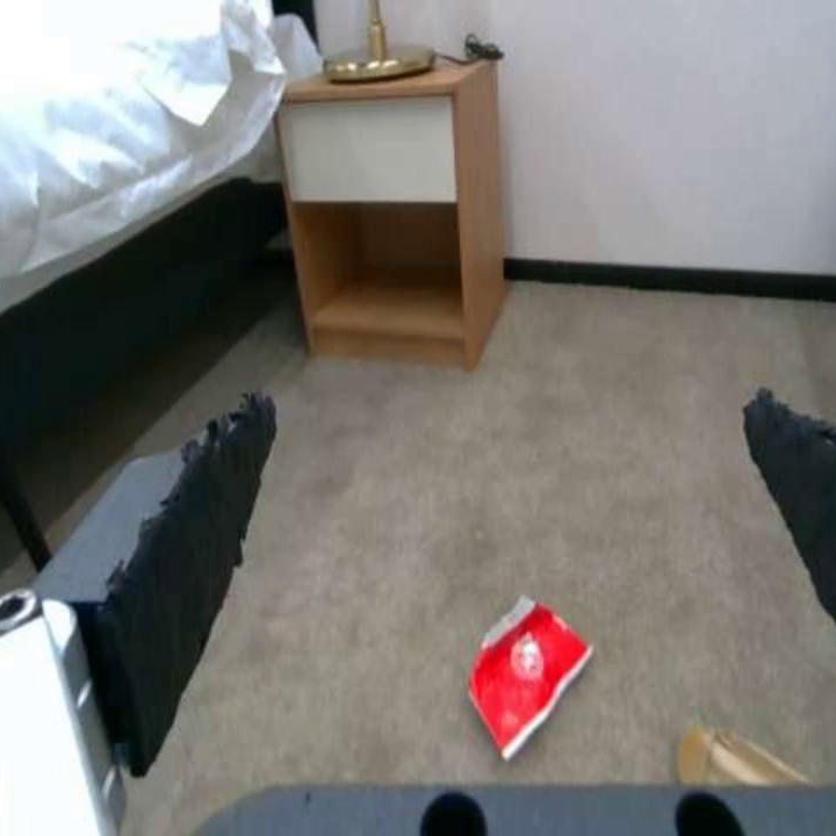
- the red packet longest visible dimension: 14.3 cm.
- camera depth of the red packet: 67.1 cm.
